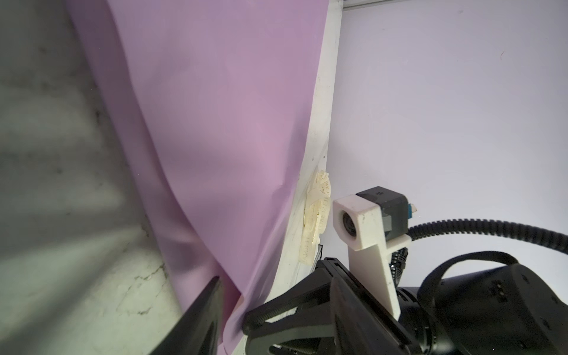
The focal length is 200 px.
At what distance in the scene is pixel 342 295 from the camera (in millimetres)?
86

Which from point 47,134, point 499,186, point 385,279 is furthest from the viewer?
point 499,186

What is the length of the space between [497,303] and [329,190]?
1.173ft

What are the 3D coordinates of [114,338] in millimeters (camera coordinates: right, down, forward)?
(-73, 68, 89)

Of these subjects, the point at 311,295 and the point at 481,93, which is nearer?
the point at 311,295

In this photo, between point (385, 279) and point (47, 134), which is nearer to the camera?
point (47, 134)

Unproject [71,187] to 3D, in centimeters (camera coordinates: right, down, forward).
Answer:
(-7.1, 0.4, 6.9)

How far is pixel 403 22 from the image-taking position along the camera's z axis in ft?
1.79

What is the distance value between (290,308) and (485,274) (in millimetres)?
152

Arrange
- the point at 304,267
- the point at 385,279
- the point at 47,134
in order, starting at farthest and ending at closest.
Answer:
the point at 304,267
the point at 385,279
the point at 47,134

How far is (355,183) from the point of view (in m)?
0.65

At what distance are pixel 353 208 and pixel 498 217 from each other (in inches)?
25.97

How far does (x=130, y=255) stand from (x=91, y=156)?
0.146 feet

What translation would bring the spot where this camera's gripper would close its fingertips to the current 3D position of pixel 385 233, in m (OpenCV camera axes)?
(0.078, -0.011, 0.050)

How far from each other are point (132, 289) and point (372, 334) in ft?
0.34

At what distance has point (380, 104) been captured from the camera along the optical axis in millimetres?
593

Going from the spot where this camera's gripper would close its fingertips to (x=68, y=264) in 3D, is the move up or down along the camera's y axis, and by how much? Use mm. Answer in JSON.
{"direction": "up", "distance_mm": 21}

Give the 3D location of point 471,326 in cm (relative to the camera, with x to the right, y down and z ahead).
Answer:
(14.5, 10.7, 15.1)

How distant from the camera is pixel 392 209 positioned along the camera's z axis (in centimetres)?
14.0

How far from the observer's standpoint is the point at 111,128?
0.250 ft

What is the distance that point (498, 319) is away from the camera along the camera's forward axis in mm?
139

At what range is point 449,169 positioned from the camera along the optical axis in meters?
0.55

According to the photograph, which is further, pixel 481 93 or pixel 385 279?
pixel 481 93

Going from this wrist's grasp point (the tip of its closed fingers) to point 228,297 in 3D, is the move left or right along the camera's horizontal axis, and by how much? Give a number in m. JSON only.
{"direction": "left", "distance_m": 0.034}

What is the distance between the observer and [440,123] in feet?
1.79

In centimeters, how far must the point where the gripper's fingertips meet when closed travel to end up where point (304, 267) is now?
41.2

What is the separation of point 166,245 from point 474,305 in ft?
0.71
